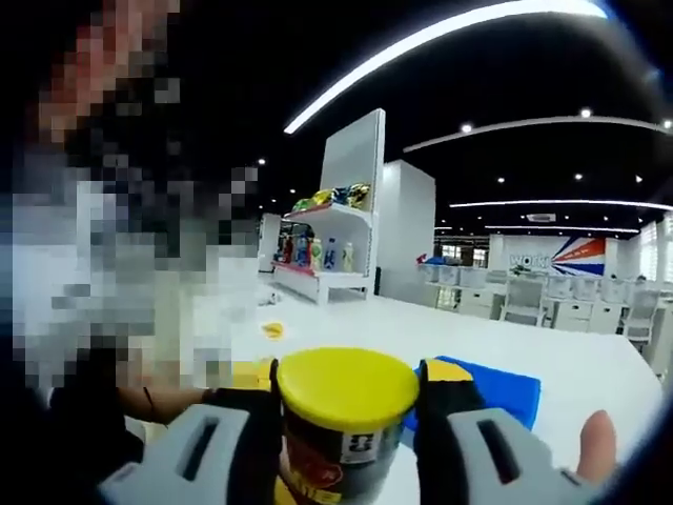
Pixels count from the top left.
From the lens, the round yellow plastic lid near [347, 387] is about 8 cm away.
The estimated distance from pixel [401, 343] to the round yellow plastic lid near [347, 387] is 64 cm.
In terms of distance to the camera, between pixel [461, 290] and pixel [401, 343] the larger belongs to pixel [461, 290].
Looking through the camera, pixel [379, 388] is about 8 cm away.
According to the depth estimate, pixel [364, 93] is 219 cm from the camera.
